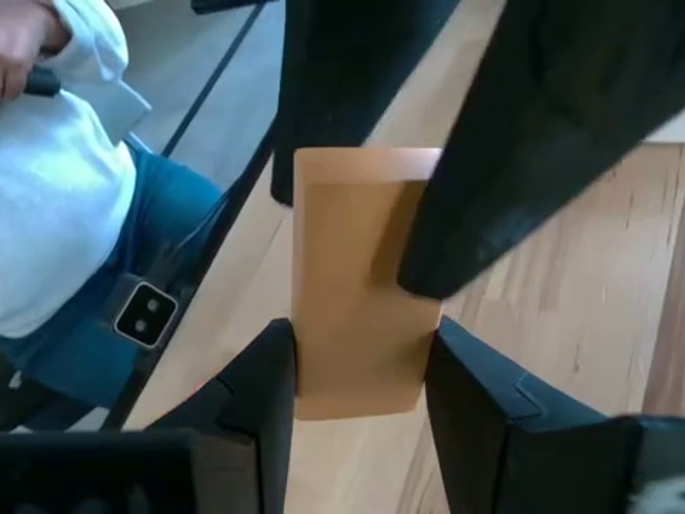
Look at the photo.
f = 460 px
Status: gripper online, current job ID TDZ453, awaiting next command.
1. Which sits further from the lens, the spot at pixel (179, 142) or the spot at (363, 279)? Reply in plain English.
Of the spot at (363, 279) and the spot at pixel (179, 142), the more remote from the camera is the spot at pixel (179, 142).
2. how far the spot at pixel (230, 327) from the spot at (363, 279)
Reply in plain English.
The distance from the spot at pixel (230, 327) to the spot at (363, 279) is 28.8 centimetres.
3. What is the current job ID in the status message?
The current job ID is TDZ453.
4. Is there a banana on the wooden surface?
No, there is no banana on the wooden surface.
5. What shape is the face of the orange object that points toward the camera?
A tall rectangle.
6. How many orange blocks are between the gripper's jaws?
There is one orange block between the jaws.
7. What is the Euclidean distance between the spot at pixel (333, 264) and the spot at pixel (551, 319)? Reply in plain English.
The real-world distance between the spot at pixel (333, 264) and the spot at pixel (551, 319) is approximately 22.0 centimetres.
8. Between the spot at pixel (230, 327) and the spot at pixel (340, 494), which is at greater depth? Reply in plain English.
Of the spot at pixel (230, 327) and the spot at pixel (340, 494), the camera is farther from the spot at pixel (230, 327).
